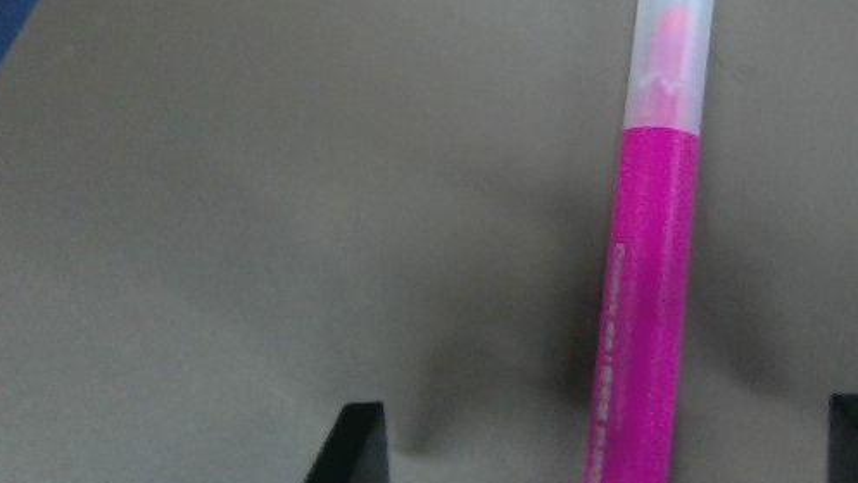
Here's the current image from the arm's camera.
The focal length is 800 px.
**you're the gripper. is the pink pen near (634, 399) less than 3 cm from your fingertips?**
yes

